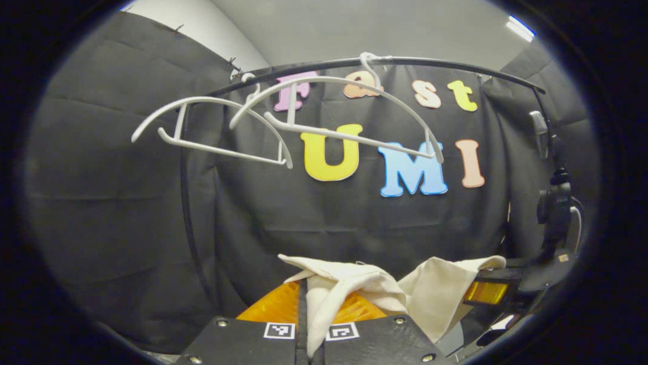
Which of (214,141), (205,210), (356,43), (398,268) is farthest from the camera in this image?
(356,43)

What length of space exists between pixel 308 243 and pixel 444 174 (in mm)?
728

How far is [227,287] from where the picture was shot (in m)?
0.78

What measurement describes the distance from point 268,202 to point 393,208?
572 mm

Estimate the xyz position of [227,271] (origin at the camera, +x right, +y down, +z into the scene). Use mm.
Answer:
(-486, 528, 807)

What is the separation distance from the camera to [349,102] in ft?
3.33

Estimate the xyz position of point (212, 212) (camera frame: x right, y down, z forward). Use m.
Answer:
(-0.575, 0.180, 0.872)

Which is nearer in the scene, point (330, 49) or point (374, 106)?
point (374, 106)

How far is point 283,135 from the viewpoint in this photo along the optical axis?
100.1 centimetres

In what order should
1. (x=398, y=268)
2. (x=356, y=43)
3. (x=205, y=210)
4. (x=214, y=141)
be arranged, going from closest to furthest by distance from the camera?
(x=398, y=268) → (x=205, y=210) → (x=214, y=141) → (x=356, y=43)

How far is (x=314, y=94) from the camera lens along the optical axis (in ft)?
3.50

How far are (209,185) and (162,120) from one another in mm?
468

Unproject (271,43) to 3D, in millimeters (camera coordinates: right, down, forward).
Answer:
(-700, -2275, 2006)

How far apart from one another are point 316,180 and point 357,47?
7.969 ft

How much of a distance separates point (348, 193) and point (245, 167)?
545 mm

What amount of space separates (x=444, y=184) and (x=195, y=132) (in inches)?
51.04

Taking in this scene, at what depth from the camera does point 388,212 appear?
801 millimetres

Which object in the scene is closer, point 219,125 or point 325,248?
point 325,248

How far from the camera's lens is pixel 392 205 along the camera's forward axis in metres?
0.81

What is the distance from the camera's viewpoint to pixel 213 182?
0.92 metres

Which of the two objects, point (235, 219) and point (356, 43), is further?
point (356, 43)

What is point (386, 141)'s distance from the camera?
0.91m

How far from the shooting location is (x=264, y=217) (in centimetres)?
85.0
